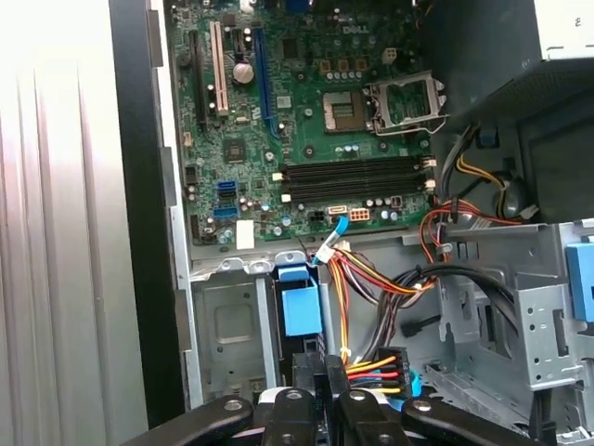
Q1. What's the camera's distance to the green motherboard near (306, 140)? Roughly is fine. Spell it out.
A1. thirty-six centimetres

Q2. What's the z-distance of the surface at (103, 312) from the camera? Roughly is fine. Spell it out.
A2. thirty-five centimetres

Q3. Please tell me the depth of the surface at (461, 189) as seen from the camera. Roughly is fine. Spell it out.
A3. thirty-eight centimetres

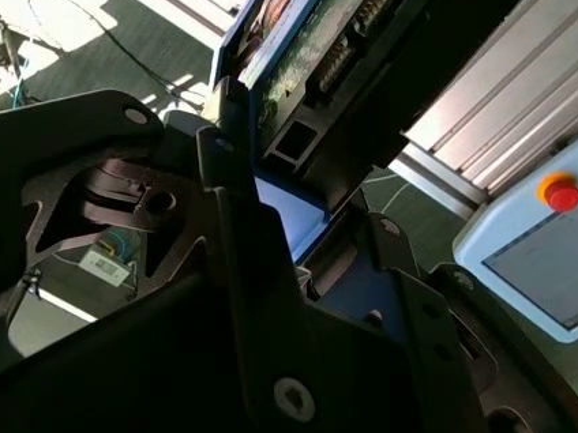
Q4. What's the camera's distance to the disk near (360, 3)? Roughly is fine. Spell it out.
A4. eleven centimetres

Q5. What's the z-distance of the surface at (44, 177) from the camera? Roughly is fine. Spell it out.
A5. eight centimetres

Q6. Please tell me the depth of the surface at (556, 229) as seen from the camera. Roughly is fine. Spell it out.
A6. fifty-eight centimetres

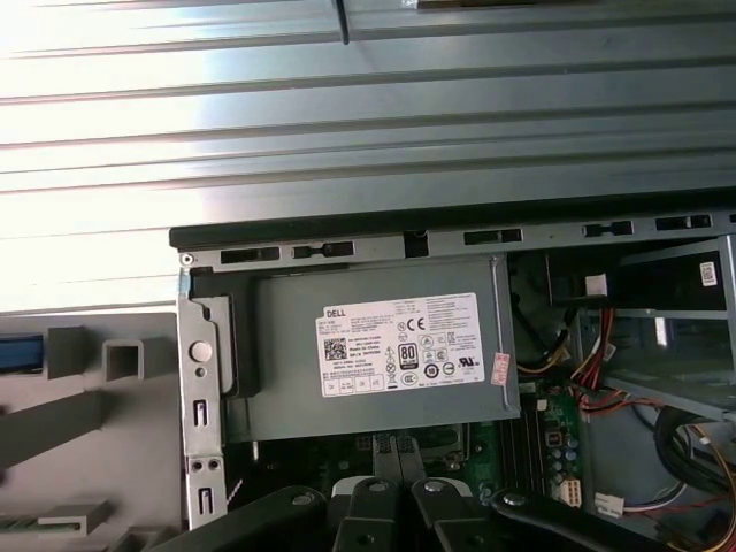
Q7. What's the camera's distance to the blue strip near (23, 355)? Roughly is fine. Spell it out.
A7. thirty-one centimetres

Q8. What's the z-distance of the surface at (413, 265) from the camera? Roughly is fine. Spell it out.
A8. twenty-two centimetres

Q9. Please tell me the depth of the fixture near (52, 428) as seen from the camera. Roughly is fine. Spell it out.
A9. thirty centimetres

